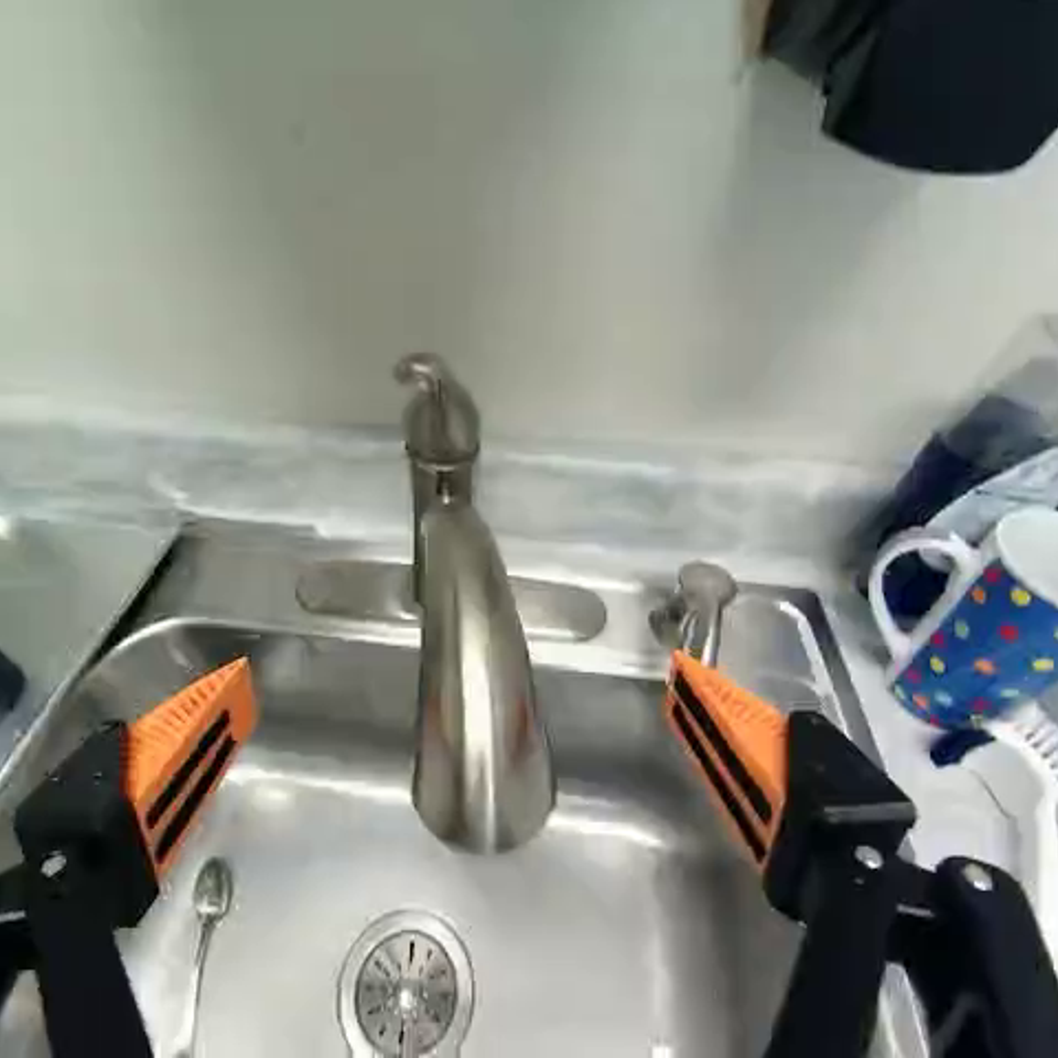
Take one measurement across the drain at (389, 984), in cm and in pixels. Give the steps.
True span ~ 11.3 cm
Endpoints: (340, 984), (472, 984)
Span in the image = 472 - 340 = 132 px
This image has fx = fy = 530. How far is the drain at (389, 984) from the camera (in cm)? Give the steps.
Distance from the camera = focal length * true span / span in the image = 530 * 11.3 / 132 = 45.4 cm
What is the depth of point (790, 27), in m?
0.233
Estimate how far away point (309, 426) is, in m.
0.457
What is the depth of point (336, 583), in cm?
45.4
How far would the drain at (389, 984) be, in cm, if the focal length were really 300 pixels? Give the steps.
Distance from the camera = focal length * true span / span in the image = 300 * 11.3 / 132 = 25.7 cm
